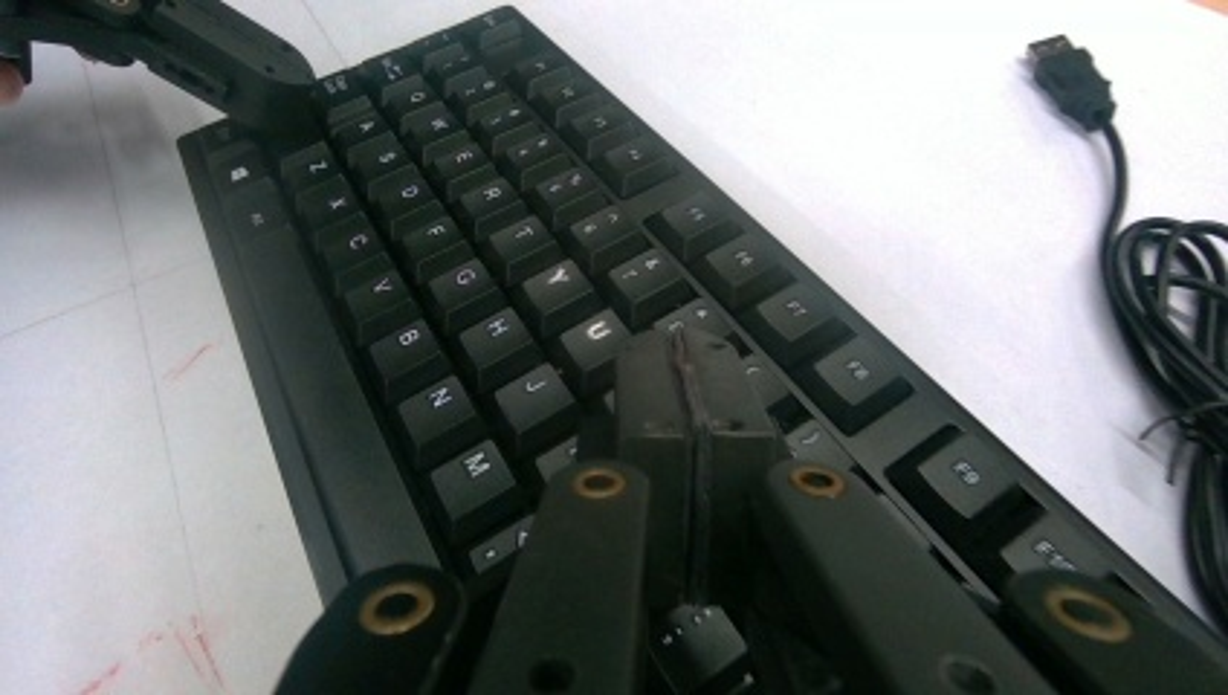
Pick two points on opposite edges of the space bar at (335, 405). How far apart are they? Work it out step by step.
True size ≈ 1.6 cm
Edges: (297, 422), (364, 394)
Apparent size = √((364 - 297)² + (422 - 394)²) = 73 px
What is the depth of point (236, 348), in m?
0.172
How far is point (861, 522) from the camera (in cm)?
6.3
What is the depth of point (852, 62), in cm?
23.3
